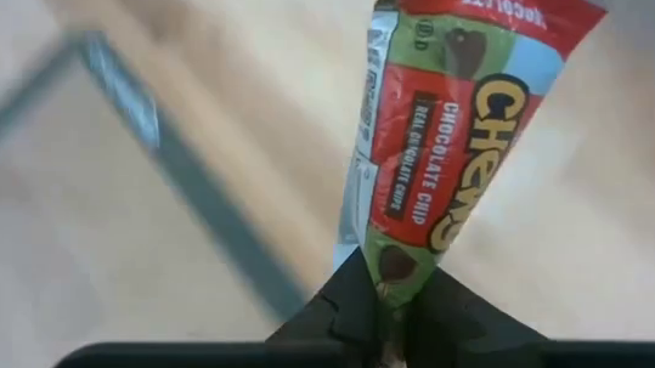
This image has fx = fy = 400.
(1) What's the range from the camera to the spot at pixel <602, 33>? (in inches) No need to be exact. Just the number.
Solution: 8
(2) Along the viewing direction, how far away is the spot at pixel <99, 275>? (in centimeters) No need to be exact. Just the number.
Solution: 25
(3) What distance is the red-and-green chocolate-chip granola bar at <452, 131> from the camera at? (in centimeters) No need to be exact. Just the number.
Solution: 6
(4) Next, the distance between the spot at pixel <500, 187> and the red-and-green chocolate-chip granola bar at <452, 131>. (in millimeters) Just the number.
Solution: 150
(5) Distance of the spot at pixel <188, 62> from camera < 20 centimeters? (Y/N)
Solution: N
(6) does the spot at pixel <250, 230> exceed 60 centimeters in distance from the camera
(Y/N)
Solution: N
